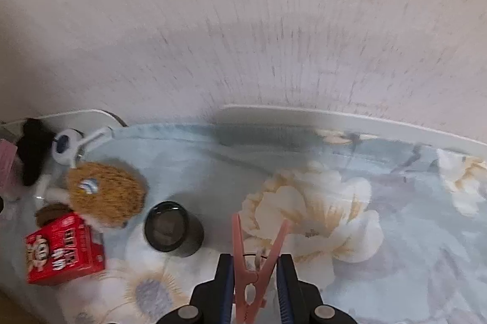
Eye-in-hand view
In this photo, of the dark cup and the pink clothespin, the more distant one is the dark cup.
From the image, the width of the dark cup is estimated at 47 mm.
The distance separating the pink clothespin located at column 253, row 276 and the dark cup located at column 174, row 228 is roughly 87 mm.
